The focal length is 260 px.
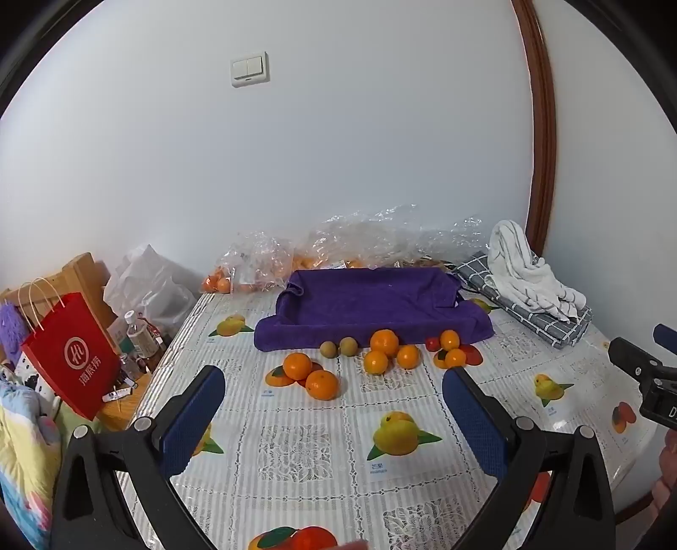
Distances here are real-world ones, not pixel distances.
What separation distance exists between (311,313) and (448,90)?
2.073 ft

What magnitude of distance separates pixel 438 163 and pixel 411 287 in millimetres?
329

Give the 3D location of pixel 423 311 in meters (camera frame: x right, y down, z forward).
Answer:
(0.162, 0.034, 0.462)

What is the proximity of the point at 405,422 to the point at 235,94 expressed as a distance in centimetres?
71.4

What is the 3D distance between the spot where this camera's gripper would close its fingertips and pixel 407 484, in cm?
18.6

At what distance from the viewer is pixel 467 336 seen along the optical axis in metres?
0.379

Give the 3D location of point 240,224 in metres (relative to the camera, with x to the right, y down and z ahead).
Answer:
(-0.243, -0.175, 0.617)

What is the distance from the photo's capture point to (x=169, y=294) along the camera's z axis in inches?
22.21

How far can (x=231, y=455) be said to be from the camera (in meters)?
0.233

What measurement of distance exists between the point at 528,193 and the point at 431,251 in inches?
17.17

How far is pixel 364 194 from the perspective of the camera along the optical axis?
59.5 centimetres

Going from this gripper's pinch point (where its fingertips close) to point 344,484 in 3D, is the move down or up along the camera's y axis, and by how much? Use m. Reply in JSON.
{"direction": "down", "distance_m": 0.155}

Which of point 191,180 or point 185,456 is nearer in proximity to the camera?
point 185,456

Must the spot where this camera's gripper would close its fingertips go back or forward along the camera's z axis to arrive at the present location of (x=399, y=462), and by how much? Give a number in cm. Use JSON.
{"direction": "forward", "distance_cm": 9.4}

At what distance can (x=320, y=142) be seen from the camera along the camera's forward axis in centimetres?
52.7

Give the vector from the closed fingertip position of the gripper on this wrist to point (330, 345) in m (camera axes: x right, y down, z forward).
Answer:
(-0.007, 0.042, 0.247)

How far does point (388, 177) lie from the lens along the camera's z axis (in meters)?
0.576

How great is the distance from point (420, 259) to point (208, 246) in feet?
1.807

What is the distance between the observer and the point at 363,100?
47.6 centimetres

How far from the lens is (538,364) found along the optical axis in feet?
1.032

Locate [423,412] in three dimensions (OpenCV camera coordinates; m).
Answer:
(0.107, 0.146, 0.281)

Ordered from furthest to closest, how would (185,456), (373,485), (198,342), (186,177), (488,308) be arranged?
(186,177)
(488,308)
(198,342)
(373,485)
(185,456)

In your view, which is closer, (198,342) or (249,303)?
(198,342)

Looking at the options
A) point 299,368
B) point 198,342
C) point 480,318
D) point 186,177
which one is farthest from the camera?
point 186,177

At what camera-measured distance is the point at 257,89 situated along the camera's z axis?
17.47 inches

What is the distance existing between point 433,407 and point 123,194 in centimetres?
89.1

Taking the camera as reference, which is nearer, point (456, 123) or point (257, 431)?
point (257, 431)
